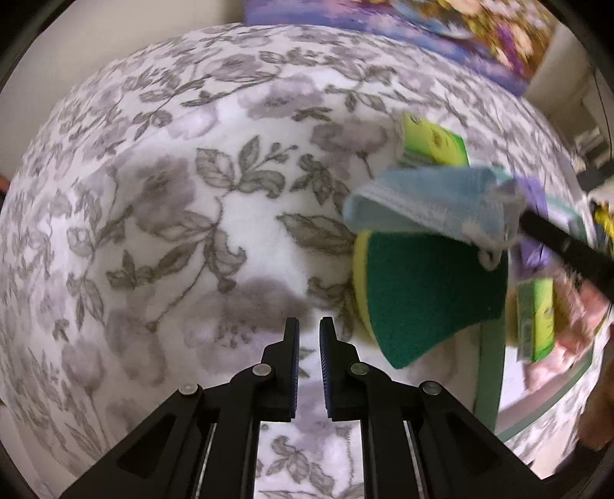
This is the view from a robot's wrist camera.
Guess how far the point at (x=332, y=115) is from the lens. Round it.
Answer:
Roughly 7 inches.
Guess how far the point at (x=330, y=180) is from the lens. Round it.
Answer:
Roughly 6 inches.
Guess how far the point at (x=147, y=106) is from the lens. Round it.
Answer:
Roughly 7 inches.
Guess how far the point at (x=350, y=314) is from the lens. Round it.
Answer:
Roughly 6 inches.
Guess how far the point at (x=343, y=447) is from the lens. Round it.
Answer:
Roughly 5 inches.
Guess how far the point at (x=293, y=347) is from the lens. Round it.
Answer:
Roughly 4 inches.
